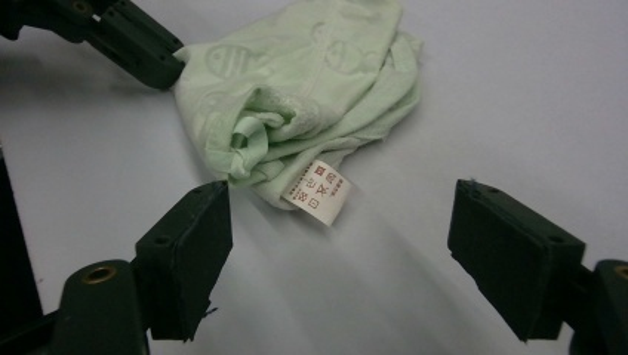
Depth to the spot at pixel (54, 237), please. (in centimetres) Approx. 14.7 cm.
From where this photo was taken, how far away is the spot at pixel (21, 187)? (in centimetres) Approx. 16.0 cm.
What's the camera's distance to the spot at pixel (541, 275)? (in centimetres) Approx. 6.7 cm.
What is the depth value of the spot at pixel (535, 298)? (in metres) Approx. 0.069 m.
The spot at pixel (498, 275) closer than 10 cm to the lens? Yes.
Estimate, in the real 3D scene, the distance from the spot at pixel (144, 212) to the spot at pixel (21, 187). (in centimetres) Approx. 6.6 cm.
